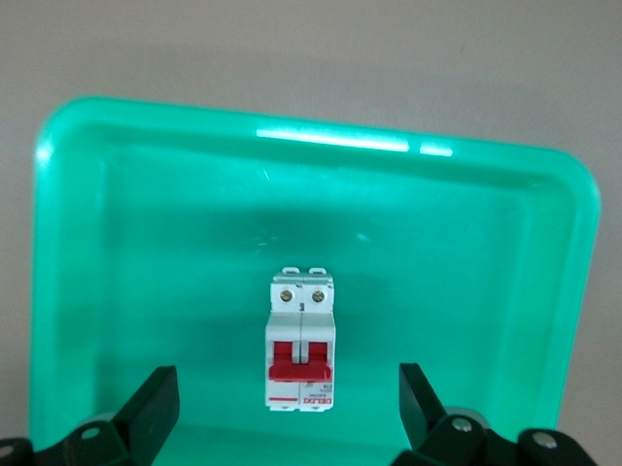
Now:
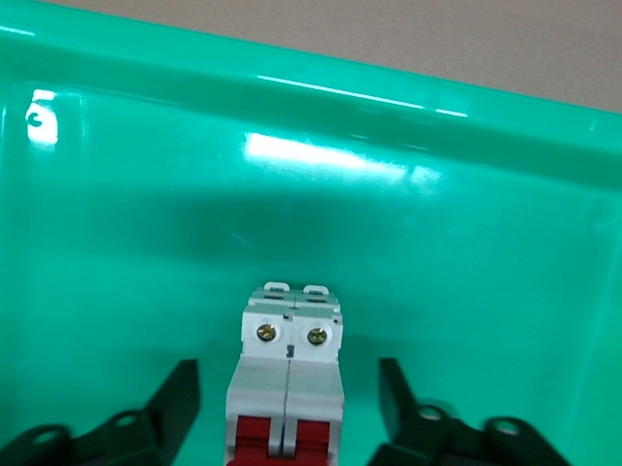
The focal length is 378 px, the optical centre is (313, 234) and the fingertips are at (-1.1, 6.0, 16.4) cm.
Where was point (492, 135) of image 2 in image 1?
[427, 161]
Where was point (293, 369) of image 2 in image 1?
[304, 316]
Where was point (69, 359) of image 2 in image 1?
[150, 328]
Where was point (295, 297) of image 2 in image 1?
[304, 275]
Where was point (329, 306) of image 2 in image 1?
[326, 278]
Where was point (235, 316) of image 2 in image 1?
[263, 292]
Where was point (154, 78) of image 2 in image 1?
[202, 138]
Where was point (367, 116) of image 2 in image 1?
[347, 155]
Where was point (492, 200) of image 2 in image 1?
[434, 202]
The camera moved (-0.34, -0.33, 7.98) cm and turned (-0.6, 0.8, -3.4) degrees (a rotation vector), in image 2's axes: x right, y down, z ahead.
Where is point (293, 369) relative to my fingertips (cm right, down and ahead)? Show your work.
In image 1: (304, 316)
Lens distortion: small
Corrected for the turn = (304, 316) rotated by (0.6, -0.8, 3.4) degrees = (294, 311)
Shift in y = 311 - 369 = -58 px
Pixels from centre = 311 - 234 = 77 px
Depth = (focal length × move down - pixels from centre × move ahead) / shift = (378 × (-0.33) - 77 × 7.98) / (-58) = (-124.74 - 614.46) / (-58) = -739.2 / (-58) = 12.7 cm
Right of the camera = (x - centre x) × depth / focal length = (293 - 313) × 12.7 / 378 = -0.7 cm
Down from the camera = (y - centre y) × depth / focal length = (369 - 234) × 12.7 / 378 = 4.5 cm
From the fingertips = (right, down, depth) - fingertips = (-0.7, 4.5, 12.7) - (-1.1, 6.0, 16.4) = (0.4, -1.5, -3.7) cm
Would closing now pinch that exact spot? no
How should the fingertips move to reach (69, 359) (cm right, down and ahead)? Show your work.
In image 1: (150, 328)
Lens distortion: small
Corrected for the turn = (150, 328) rotated by (0.6, -0.8, 3.4) degrees = (139, 314)
Shift in x = 139 - 69 = 70 px
Pixels from centre = 139 - 313 = -174 px
Depth = (focal length × move right - pixels from centre × move ahead) / shift = (378 × (-0.34) - (-174) × 7.98) / 70 = (-128.52 - (-1388.52)) / 70 = 1260 / 70 = 18.0 cm
Right of the camera ≈ -11.8 cm
Down from the camera ≈ 6.1 cm
From the fingertips = (right, down, depth) - fingertips = (-11.8, 6.1, 18.0) - (-1.1, 6.0, 16.4) = (-10.7, 0.1, 1.6) cm
Would closing now pinch that exact spot? no
